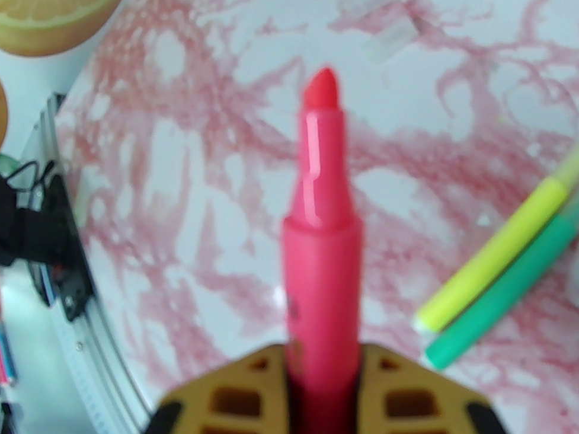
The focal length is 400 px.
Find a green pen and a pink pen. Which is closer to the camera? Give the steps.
Green pen: at (520, 271), depth ≈ 16.1 cm
Pink pen: at (322, 236), depth ≈ 6.8 cm
Comparison: 6.8 < 16.1
Answer: pink pen
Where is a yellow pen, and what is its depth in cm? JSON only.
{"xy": [505, 236], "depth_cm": 16.9}
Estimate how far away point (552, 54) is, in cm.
18.8
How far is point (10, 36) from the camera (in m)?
0.441
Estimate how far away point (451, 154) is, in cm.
20.5
